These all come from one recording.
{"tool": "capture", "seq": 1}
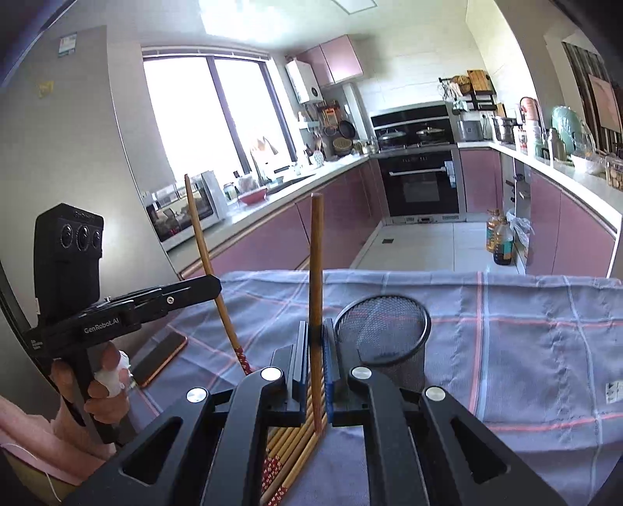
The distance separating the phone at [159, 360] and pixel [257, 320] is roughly 22 cm.
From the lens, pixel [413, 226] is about 225 cm away.
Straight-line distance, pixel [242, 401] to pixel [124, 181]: 67 cm.
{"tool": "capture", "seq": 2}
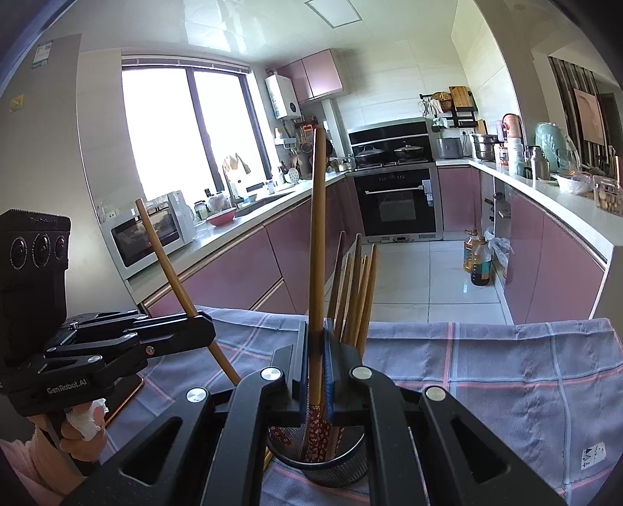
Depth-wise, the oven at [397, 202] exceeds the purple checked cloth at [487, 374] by 192 cm.
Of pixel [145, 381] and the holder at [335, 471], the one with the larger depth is pixel [145, 381].
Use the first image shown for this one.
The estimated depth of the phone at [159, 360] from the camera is 38 cm.
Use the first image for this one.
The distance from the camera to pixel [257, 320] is 42 cm.
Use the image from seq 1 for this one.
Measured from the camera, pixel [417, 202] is 216 cm away.
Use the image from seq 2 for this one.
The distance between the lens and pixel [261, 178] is 220 cm.
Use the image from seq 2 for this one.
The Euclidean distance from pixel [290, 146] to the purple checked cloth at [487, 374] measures 253 cm.
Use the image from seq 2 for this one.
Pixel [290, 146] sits 226 cm from the camera.
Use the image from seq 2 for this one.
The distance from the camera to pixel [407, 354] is 29 cm.
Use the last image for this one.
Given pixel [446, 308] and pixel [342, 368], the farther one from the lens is pixel [446, 308].
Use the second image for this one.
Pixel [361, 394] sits 7 cm from the camera.
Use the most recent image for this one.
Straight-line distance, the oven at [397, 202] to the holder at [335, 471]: 229 cm.
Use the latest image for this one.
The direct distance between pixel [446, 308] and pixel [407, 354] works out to 126 cm.
